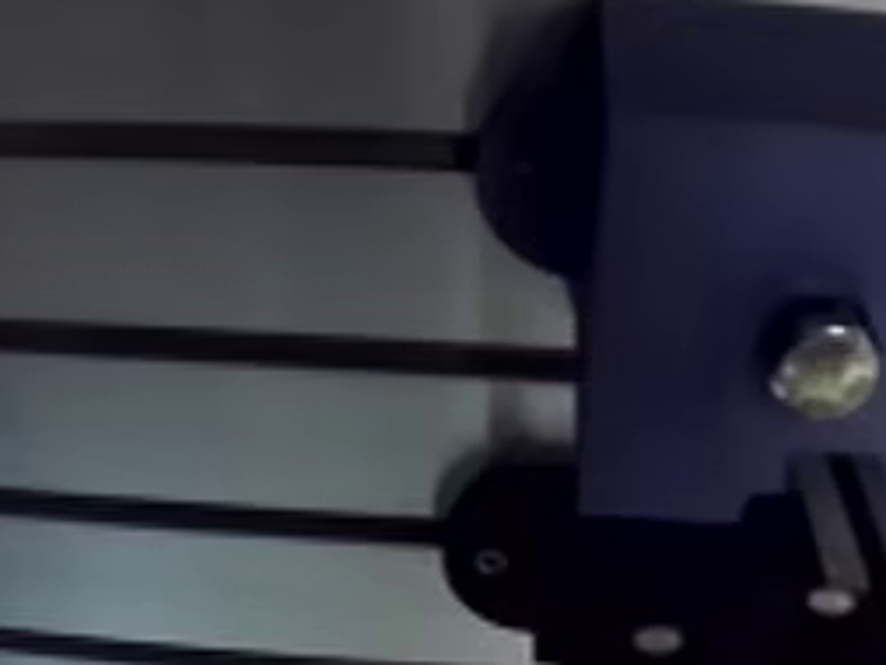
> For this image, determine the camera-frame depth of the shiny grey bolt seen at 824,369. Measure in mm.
Somewhere near 212 mm.
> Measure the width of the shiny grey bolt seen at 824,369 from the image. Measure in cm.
Maybe 1.7 cm.
